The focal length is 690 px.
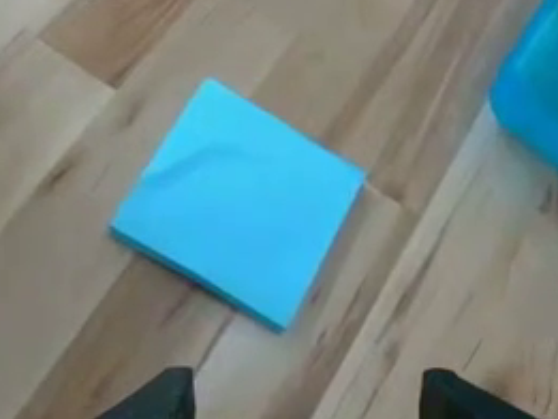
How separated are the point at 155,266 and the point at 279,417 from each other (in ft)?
0.242

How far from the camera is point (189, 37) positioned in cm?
30.3

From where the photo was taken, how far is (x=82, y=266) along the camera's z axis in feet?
0.831

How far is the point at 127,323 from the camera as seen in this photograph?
25.0 cm

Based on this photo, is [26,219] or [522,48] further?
[522,48]

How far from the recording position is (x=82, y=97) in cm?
27.9

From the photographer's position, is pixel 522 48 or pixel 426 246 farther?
pixel 522 48

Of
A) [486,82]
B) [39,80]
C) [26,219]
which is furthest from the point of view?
[486,82]

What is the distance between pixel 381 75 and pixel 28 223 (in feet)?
0.552

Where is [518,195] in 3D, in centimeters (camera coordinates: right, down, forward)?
(10.8, -0.6, 31.9)

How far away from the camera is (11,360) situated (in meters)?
0.234

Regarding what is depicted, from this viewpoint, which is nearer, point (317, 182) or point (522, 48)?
point (317, 182)

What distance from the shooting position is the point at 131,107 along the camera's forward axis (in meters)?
0.283

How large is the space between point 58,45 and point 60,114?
0.101 feet

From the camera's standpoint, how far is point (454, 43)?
0.343 meters

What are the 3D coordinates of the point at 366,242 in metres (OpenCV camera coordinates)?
(0.036, 0.014, 0.289)

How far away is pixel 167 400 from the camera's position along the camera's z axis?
0.088 meters

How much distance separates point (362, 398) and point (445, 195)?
99 mm

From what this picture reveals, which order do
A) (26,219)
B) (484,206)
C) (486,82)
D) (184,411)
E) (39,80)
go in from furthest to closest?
1. (486,82)
2. (484,206)
3. (39,80)
4. (26,219)
5. (184,411)

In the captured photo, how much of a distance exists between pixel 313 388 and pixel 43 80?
0.525 feet

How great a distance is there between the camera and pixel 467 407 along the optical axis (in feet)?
0.289

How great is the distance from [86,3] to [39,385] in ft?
0.522

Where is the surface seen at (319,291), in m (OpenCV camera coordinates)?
(0.016, 0.033, 0.275)
